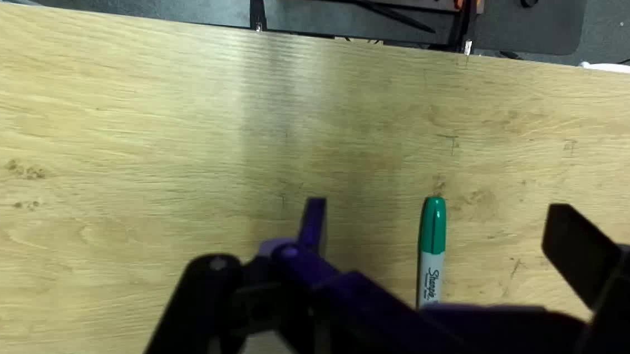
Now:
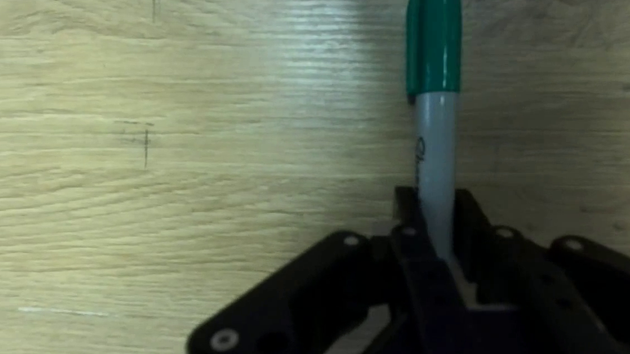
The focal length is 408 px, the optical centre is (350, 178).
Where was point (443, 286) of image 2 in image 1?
on the gripper
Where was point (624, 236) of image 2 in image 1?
[483, 296]
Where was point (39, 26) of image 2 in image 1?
[216, 212]
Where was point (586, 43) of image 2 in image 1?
[475, 220]
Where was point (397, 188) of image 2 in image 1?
moved
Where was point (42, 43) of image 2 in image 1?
[217, 221]
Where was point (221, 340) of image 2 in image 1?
on the gripper
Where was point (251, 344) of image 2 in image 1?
on the gripper
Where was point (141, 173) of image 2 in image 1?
hidden
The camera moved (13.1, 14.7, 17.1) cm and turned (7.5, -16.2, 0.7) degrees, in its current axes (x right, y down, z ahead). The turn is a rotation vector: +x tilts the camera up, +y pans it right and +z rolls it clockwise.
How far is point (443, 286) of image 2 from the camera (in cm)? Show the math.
Match in image 1: it moves with the camera, so can't triangulate
Depth ≈ 9.4 cm
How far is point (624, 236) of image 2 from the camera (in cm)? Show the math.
Match in image 1: (483, 296)
Lens distortion: small
Corrected for the turn = (483, 296) rotated by (-7.5, 16.2, -0.7) degrees = (642, 378)
Parallax in y = 378 − 236 = 142 px
Pixels from centre = 378 − 178 = 200 px
Depth = (focal length × move down − pixels from centre × move ahead) / parallax = (408 × 14.7 − 200 × 17.1) / 142 = (5997.6 − 3420) / 142 = 2577.6 / 142 = 18.2 cm
